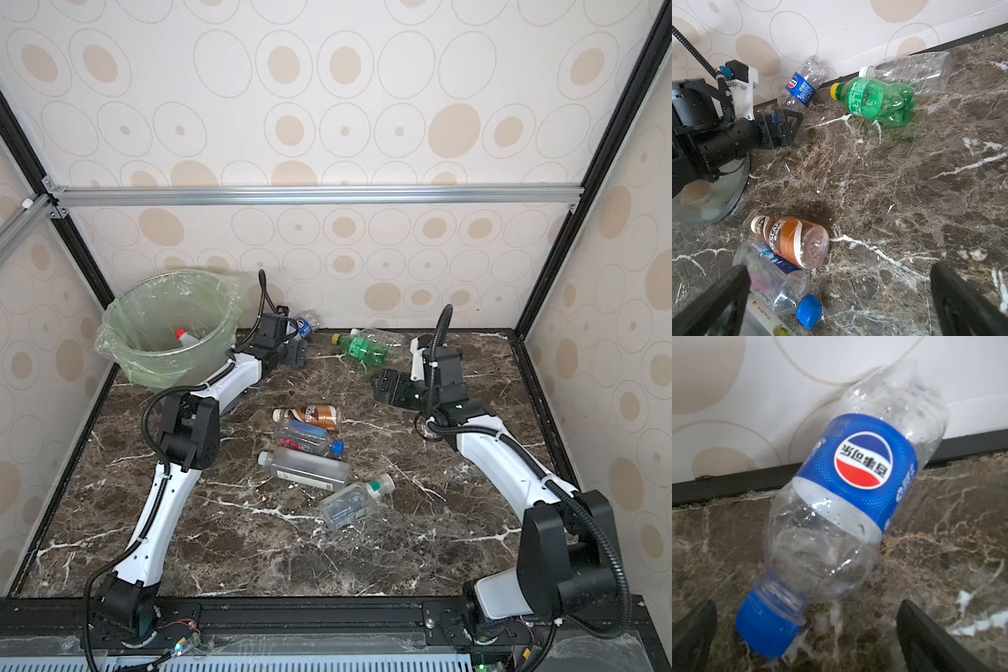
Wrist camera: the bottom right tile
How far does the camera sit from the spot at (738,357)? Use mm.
97
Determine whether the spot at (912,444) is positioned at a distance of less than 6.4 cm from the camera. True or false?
false
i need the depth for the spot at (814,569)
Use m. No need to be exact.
0.08
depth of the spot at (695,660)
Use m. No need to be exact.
0.07
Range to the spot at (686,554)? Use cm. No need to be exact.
11
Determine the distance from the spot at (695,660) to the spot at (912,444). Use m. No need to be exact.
0.14
